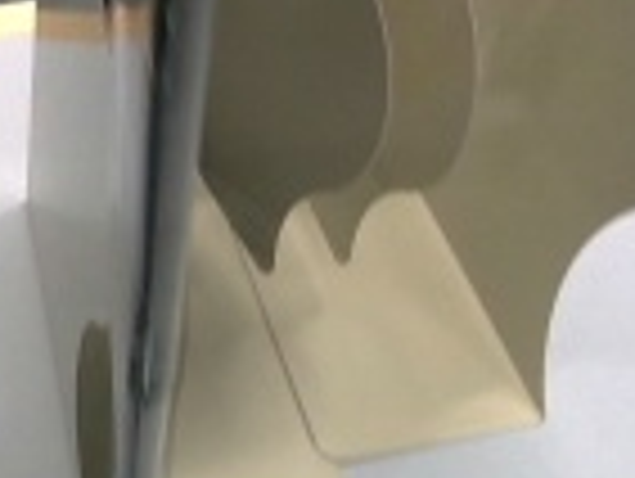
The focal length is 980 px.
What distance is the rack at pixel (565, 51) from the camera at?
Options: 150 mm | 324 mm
324 mm
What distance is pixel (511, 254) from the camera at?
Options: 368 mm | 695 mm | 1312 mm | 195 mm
368 mm
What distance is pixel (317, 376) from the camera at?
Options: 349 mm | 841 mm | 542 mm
349 mm
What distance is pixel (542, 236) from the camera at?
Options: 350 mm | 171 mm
350 mm
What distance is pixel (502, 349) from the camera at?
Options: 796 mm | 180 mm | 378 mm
378 mm
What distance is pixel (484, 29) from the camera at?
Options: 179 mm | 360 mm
360 mm
